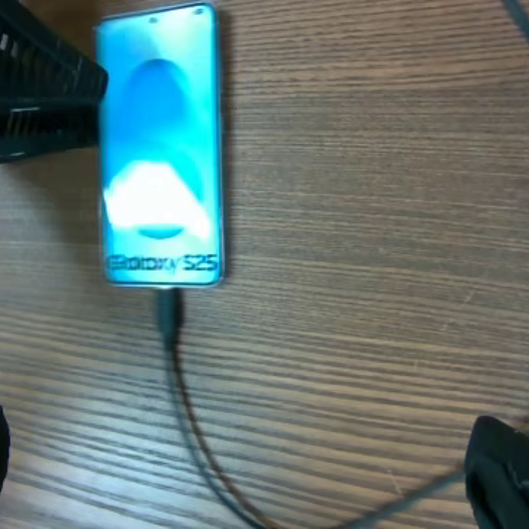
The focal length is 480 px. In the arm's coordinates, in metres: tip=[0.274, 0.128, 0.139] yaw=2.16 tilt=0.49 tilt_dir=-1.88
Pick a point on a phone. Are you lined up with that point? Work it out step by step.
Phone: at (159, 44)
Going straight down, the gripper lands at: (335, 319)
Offset right in the image ≈ -0.092 m
Offset up in the image ≈ 0.142 m
Image right, in the arm's axes = (cos(yaw), sin(yaw)) = (cos(2.16), sin(2.16)) = (-0.556, 0.831)
Image up, in the arm's axes = (-sin(yaw), cos(yaw)) = (-0.831, -0.556)
Move = offset right * image right + offset up * image up = -0.092 * (-0.556, 0.831) + 0.142 * (-0.831, -0.556) = (-0.067, -0.155) m
Target = tip + move = (0.274, 0.128) + (-0.067, -0.155) = (0.207, -0.027) m
Distance to move = sqrt((-0.067)^2 + (-0.155)^2) = 0.169 m
Lined up (within 0.02 m)? 0.169 >= 0.02, so no
